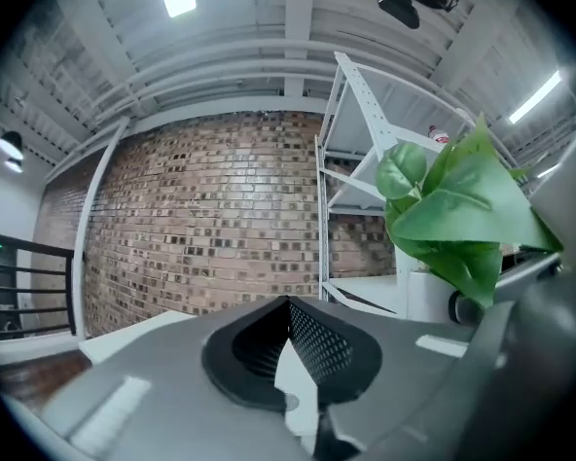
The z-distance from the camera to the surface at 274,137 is 1001 mm.
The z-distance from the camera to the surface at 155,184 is 901 mm.
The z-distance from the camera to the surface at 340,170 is 960 mm.
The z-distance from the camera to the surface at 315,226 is 872 mm.
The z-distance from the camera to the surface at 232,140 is 987 mm.
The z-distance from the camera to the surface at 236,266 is 810 mm.
